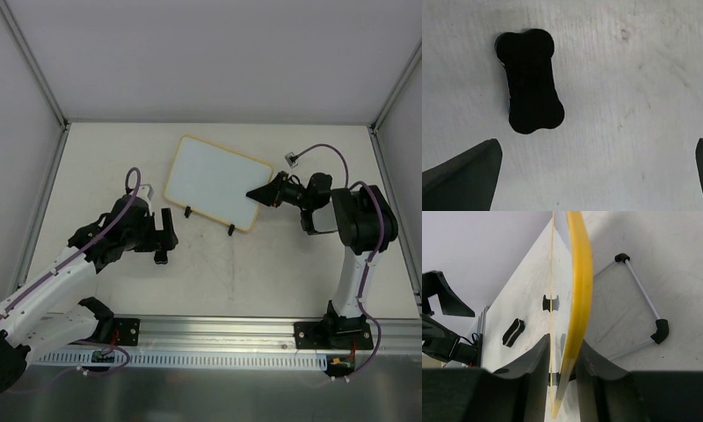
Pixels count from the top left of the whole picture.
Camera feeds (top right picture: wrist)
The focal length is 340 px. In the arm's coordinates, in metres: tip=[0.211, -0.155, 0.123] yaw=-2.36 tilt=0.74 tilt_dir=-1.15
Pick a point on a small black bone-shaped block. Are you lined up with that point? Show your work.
Small black bone-shaped block: pixel (531, 82)
Going straight down, the gripper lands at: (558, 104)
Gap right in the image ≈ -0.018 m
Gap up in the image ≈ 0.017 m
Image right, in the arm's axes = (cos(yaw), sin(yaw)) = (cos(-2.36), sin(-2.36)) = (-0.710, -0.704)
Image up, in the arm's axes = (-sin(yaw), cos(yaw)) = (0.704, -0.710)
Move = gap right × image right + gap up × image up = -0.018 × (-0.710, -0.704) + 0.017 × (0.704, -0.710) = (0.025, 0.001) m
Goal = tip + move = (0.211, -0.155) + (0.025, 0.001) = (0.236, -0.154) m
Length of the move = √(0.025² + 0.001²) = 0.025 m
Lined up (within 0.02 m)? 0.025 ≥ 0.02, so no
